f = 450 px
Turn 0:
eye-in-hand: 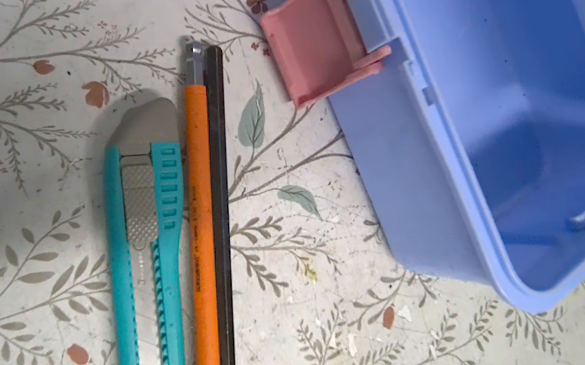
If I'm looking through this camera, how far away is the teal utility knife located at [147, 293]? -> 19.0 cm
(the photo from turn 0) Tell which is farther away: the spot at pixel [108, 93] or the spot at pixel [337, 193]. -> the spot at pixel [337, 193]
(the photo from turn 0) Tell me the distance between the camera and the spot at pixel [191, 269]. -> 20.6 cm
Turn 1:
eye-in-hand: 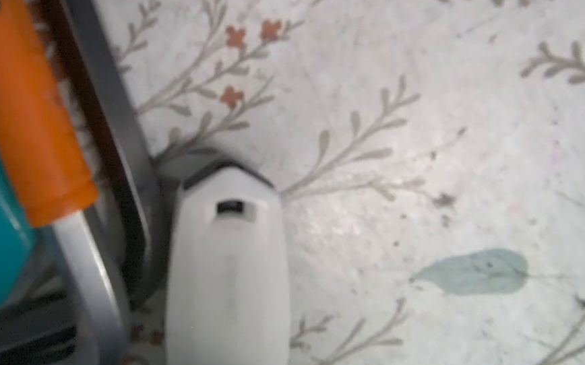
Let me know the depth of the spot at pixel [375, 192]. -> 9.5 cm
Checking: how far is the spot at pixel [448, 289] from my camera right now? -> 10.5 cm
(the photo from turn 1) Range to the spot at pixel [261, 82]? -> 8.4 cm
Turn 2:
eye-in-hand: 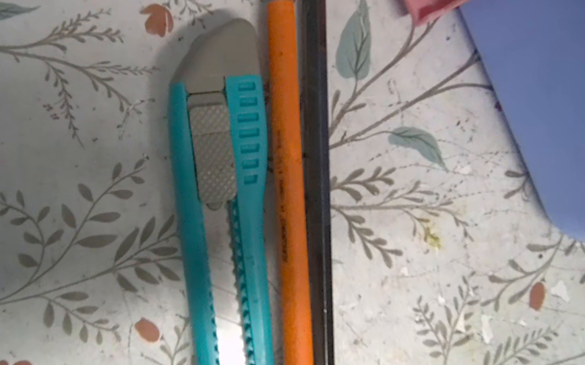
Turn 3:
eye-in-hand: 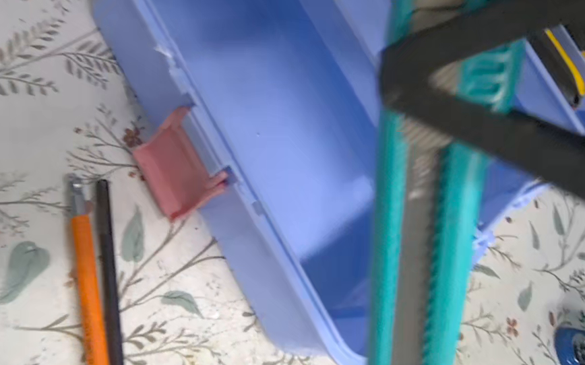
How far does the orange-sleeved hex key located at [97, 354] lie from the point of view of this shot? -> 21.9 cm
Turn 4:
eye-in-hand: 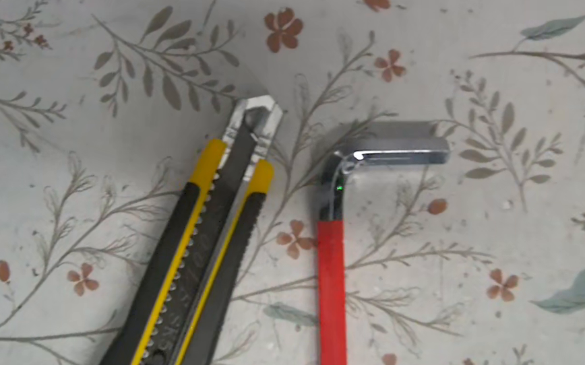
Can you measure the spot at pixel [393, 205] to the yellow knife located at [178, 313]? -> 9.3 cm
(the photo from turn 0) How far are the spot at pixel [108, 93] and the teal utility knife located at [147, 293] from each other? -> 8.5 cm
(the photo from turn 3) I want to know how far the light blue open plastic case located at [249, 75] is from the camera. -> 33.3 cm
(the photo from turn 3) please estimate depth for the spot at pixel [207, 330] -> 26.7 cm
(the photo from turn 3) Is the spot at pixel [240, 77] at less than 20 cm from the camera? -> no
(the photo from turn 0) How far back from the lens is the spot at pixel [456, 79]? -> 29.2 cm
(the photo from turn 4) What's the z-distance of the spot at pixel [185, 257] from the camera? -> 16.8 cm
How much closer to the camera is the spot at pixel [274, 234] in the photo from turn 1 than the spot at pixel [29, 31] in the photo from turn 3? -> 17.5 cm
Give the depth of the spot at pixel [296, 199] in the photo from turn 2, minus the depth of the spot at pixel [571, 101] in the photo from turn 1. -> 6.4 cm
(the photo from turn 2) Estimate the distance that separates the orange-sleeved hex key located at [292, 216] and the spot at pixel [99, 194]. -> 6.9 cm
